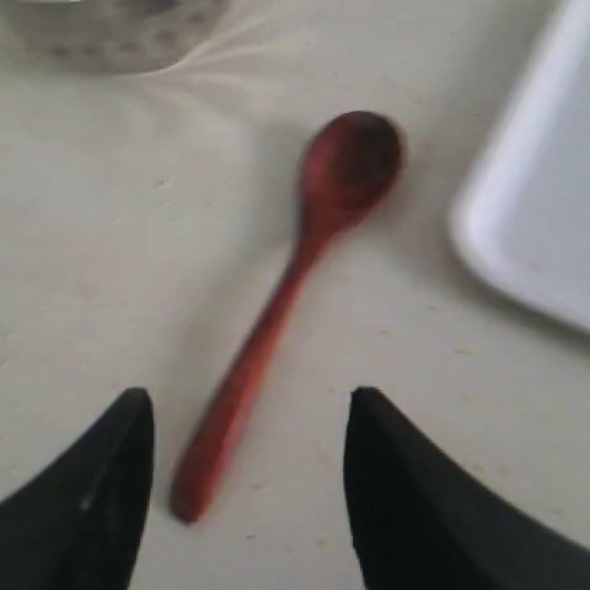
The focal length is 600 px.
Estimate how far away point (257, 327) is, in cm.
22.8
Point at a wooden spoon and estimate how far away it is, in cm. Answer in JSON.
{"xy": [353, 160], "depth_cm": 26.0}
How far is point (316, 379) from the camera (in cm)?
22.1
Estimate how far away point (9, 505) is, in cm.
7.6
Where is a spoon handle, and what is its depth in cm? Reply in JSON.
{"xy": [220, 430], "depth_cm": 20.7}
